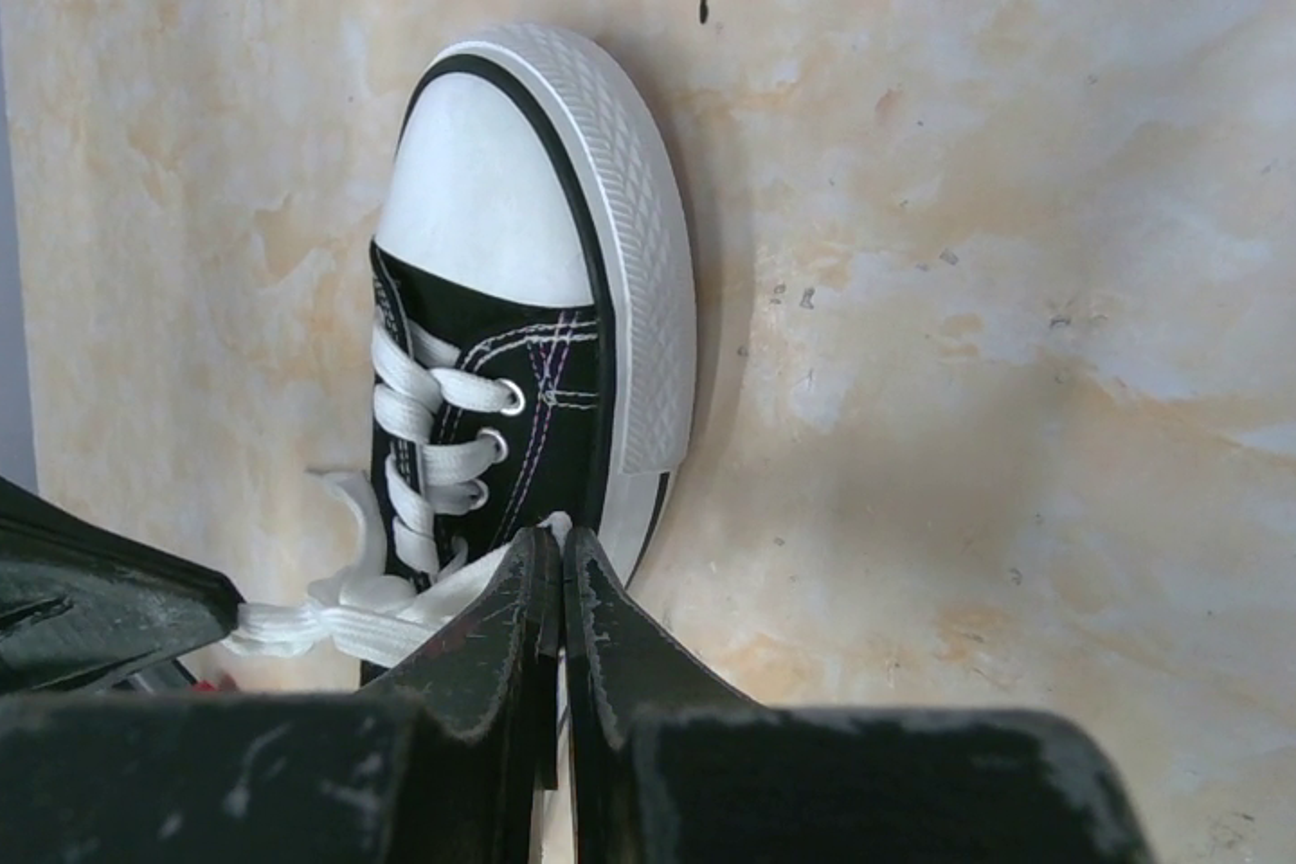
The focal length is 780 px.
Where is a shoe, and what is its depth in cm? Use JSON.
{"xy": [535, 328], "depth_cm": 16.6}
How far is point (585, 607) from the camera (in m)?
0.101
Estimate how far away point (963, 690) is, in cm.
15.4
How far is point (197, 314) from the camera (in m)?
0.348
